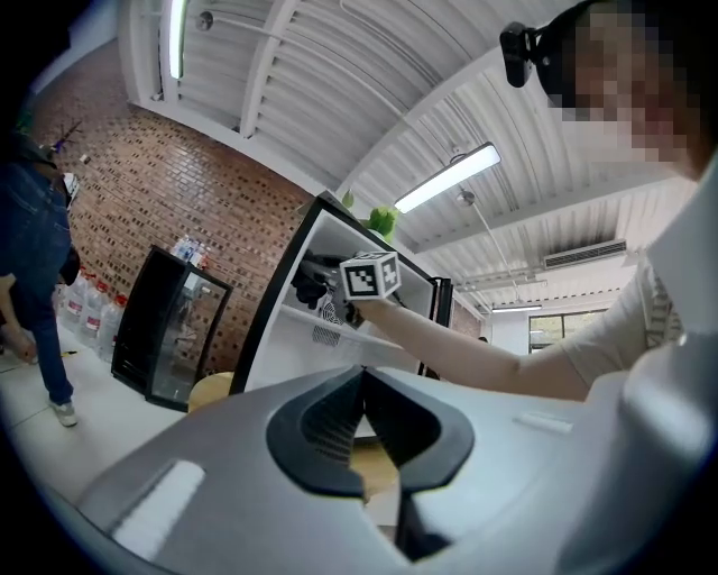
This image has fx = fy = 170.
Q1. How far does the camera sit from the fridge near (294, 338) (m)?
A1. That's 0.442 m.

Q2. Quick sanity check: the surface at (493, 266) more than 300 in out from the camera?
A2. no

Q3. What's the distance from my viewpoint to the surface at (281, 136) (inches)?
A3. It's 64.8 in away.

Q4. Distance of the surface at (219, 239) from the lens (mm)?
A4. 1363 mm, roughly.

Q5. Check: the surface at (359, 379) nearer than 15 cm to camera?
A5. yes

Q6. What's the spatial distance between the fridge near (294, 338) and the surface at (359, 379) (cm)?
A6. That's roughly 40.4 cm.

